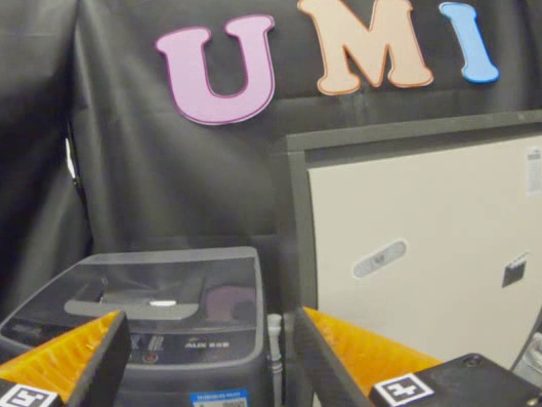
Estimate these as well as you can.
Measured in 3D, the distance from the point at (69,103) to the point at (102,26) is 139 mm.
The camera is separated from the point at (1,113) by 320 mm.
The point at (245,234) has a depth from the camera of 446 mm.
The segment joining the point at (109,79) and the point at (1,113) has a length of 162 mm.
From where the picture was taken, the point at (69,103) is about 397 mm away.
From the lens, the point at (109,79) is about 390 mm away.
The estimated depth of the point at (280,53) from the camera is 400 mm.
